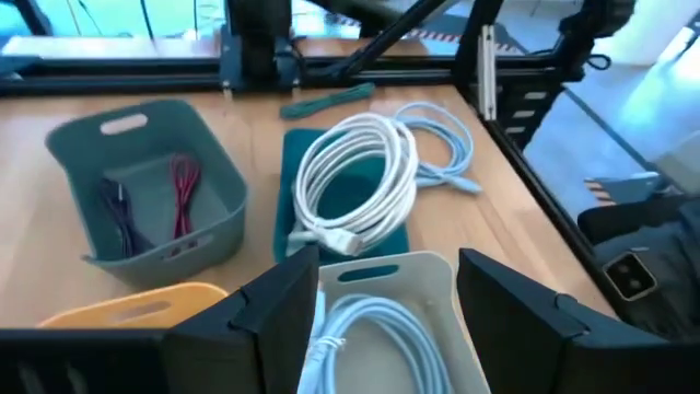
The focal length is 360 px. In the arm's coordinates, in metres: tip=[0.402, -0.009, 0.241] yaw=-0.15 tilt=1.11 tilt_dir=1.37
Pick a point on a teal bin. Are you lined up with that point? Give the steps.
Teal bin: pixel (117, 146)
Where the gripper would land, going straight down: below the image
Offset right in the image ≈ -0.270 m
Offset up in the image ≈ 0.269 m
Image right, in the arm's axes = (cos(yaw), sin(yaw)) = (cos(-0.15), sin(-0.15)) = (0.989, -0.149)
Image up, in the arm's axes = (-sin(yaw), cos(yaw)) = (0.149, 0.989)
Move = offset right · image right + offset up · image up = -0.270 · (0.989, -0.149) + 0.269 · (0.149, 0.989) = (-0.227, 0.306) m
Goal = tip + move = (0.402, -0.009) + (-0.227, 0.306) = (0.175, 0.297) m
Distance to move = √((-0.227)² + 0.306²) = 0.381 m
Lined up (within 0.02 m)? 0.381 ≥ 0.02, so no
